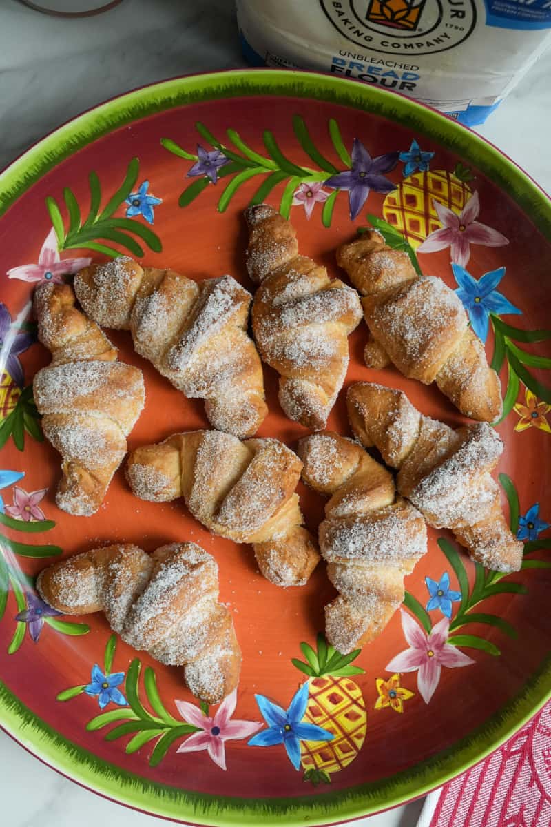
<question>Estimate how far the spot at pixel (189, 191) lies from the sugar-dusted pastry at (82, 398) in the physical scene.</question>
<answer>Straight line: 129 mm.</answer>
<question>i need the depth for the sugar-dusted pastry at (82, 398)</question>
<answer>Somewhere near 499 mm.</answer>
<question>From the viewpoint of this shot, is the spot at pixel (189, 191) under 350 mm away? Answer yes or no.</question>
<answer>no</answer>
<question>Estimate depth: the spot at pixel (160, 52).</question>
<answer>It's about 561 mm away.</answer>
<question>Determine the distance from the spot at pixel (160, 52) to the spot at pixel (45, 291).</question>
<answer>Approximately 159 mm.</answer>
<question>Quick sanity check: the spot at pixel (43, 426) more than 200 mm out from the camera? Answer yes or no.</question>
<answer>yes</answer>
